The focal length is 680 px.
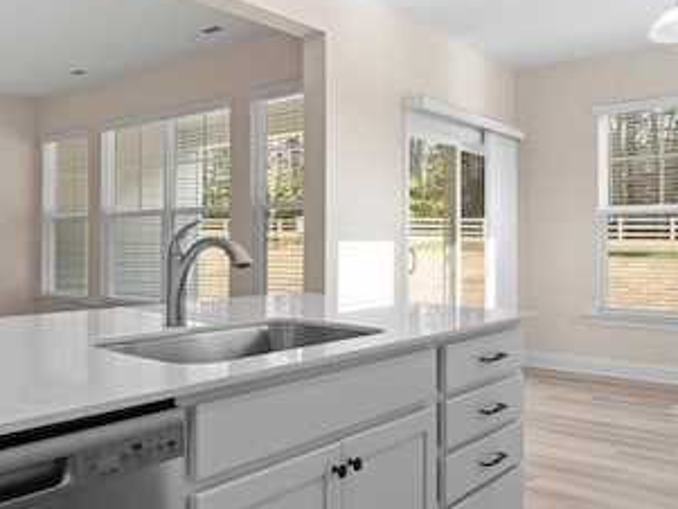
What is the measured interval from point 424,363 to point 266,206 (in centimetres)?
344

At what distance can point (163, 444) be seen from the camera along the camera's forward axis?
113 cm

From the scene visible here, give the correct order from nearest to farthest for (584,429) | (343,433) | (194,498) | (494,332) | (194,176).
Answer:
(194,498) → (343,433) → (494,332) → (584,429) → (194,176)

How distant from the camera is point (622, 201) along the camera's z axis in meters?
6.02

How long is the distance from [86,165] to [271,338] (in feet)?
16.8

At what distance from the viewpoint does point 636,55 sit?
584cm

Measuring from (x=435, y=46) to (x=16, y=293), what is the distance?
16.1 ft

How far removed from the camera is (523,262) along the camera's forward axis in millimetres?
6428

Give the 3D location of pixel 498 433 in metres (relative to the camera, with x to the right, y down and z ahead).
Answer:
(0.48, 0.56, 2.25)

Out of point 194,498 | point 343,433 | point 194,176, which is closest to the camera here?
point 194,498

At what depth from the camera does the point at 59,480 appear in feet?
3.23

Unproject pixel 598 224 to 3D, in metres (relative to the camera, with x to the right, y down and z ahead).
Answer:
(2.09, -0.26, 6.06)

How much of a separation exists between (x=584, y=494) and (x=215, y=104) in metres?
3.74

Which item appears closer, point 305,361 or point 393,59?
point 305,361

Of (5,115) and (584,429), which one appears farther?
(5,115)

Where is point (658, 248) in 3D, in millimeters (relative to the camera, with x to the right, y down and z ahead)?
(2464, -55, 5854)

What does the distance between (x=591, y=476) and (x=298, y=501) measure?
2444 mm

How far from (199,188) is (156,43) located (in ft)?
4.02

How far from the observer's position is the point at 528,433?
416 cm

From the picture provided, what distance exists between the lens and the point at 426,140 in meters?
5.02

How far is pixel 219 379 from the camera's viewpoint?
4.01 ft

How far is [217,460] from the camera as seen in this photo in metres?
1.25

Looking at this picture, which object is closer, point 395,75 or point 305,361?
point 305,361
